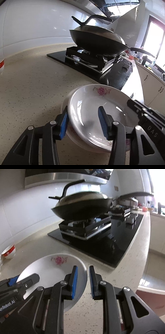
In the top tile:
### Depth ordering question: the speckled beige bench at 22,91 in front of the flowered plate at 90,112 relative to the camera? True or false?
False

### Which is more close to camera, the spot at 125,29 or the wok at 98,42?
That's the wok at 98,42.

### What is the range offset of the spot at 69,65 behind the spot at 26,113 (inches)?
Estimated 7.6 in.

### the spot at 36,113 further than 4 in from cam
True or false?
True

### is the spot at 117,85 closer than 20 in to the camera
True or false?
True

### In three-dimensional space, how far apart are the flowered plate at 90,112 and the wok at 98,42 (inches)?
Close to 8.7 in.

